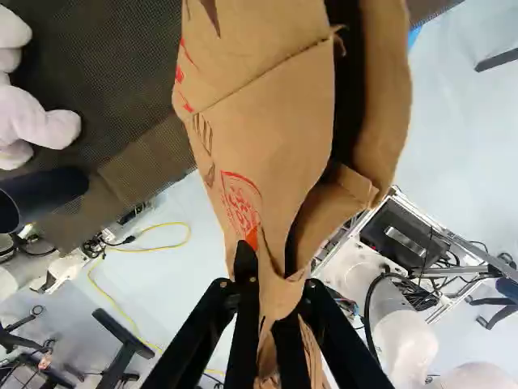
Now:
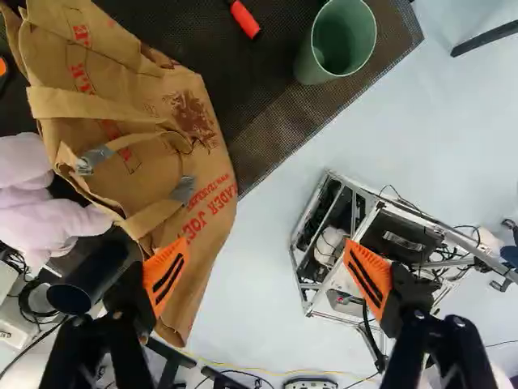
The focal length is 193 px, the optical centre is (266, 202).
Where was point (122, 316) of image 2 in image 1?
on the gripper
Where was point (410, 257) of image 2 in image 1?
[411, 262]
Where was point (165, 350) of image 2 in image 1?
[123, 334]
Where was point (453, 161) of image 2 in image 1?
[461, 180]
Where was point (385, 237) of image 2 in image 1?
[388, 233]
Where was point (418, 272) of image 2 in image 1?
[417, 281]
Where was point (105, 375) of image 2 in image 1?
[53, 350]
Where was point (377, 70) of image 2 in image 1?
[418, 14]
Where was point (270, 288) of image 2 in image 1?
hidden
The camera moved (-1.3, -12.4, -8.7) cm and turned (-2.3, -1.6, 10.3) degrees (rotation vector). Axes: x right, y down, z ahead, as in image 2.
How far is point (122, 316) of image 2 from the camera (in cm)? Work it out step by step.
In image 1: it moves with the camera, so can't triangulate
Depth ≈ 10.1 cm
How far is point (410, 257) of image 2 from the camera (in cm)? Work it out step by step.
In image 1: (411, 262)
Lens distortion: small
With the camera's turn undone = (411, 262) rotated by (2.3, 1.6, -10.3) degrees = (426, 227)
Parallax in y = 227 - 257 = -30 px
Pixels from centre = 227 - 202 = 25 px
Depth = (focal length * move down - pixels from centre * move ahead) / parallax = (193 * (-12.4) - 25 * (-8.7)) / (-30) = (-2393.2 - (-217.5)) / (-30) = -2175.7 / (-30) = 72.5 cm
